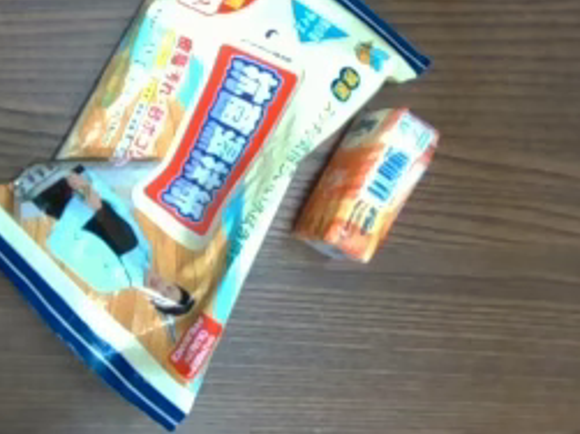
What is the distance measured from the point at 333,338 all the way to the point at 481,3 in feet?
0.666

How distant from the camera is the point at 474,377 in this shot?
429 mm

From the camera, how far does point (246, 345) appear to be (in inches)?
15.39

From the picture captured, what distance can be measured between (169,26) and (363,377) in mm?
209

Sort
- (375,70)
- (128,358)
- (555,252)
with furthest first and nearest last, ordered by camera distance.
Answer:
(555,252)
(375,70)
(128,358)

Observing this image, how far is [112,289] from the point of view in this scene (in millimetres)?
321

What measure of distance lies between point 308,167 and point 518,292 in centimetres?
14.5

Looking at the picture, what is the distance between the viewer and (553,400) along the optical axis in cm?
44.4

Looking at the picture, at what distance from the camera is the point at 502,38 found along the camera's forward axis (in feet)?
1.434

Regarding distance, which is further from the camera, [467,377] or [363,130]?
[467,377]

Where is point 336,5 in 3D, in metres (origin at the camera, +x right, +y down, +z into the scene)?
(0.022, -0.104, 0.386)

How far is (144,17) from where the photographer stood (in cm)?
36.6

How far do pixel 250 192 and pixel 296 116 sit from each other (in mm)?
45

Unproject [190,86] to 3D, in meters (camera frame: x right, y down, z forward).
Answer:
(-0.047, -0.061, 0.359)

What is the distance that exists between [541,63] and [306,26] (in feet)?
0.504

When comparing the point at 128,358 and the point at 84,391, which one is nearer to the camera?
the point at 128,358

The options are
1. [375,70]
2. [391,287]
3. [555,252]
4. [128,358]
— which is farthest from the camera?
[555,252]

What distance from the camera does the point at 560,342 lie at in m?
0.446

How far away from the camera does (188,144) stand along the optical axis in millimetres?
357

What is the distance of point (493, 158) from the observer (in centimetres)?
43.5

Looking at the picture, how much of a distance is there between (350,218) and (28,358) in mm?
172

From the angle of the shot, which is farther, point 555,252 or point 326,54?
point 555,252

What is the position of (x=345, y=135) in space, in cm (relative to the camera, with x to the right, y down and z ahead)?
(2.9, -4.3, 40.6)
